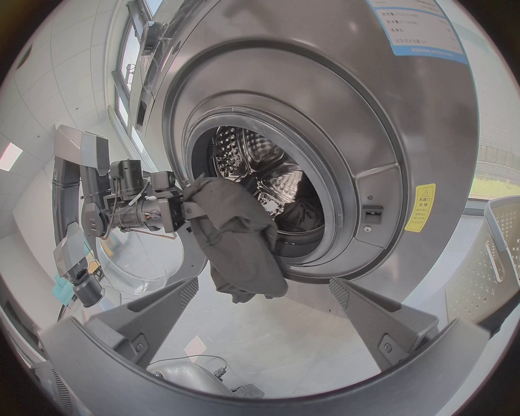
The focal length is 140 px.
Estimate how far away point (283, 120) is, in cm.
11.6
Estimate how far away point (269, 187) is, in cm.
59.2
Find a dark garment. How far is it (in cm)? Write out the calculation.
Location: (235, 236)
Endpoints: (200, 247), (276, 227)
Span in the image = sqrt((276 - 200)**2 + (247 - 227)**2) = 79 px
Physical span ~ 13.2 cm
Depth = focal length * physical span / span in the image = 140 * 13.2 / 79 = 23.4 cm
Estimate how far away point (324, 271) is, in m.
0.236
